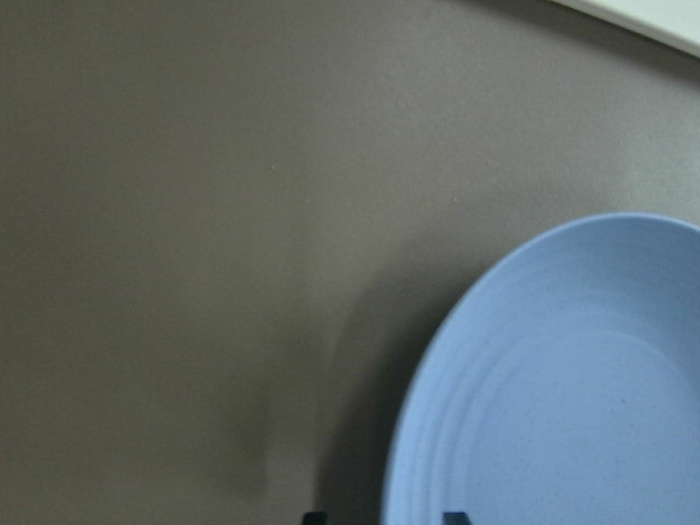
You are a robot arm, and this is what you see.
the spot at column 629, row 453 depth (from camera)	22 cm
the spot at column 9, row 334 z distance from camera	16 cm
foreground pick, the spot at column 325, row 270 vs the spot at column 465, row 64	The spot at column 325, row 270
